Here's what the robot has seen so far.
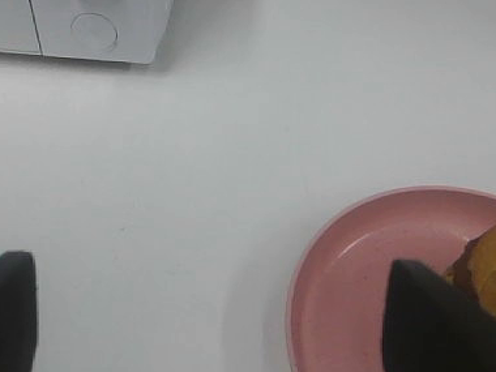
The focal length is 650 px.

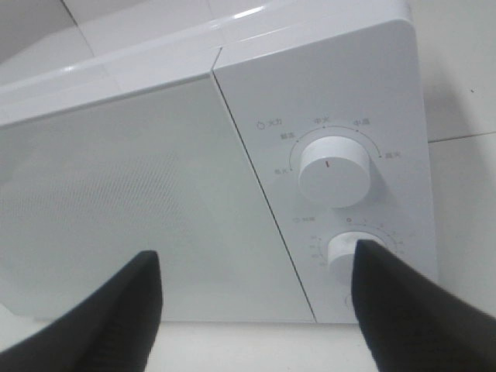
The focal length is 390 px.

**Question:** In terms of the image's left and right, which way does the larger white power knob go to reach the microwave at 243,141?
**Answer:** left

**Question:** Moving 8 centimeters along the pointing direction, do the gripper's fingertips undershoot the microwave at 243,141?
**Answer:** yes

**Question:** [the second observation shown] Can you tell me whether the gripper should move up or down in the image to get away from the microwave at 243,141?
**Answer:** down

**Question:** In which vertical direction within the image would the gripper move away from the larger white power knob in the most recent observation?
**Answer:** down

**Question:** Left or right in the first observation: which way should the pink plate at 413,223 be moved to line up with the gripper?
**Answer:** left

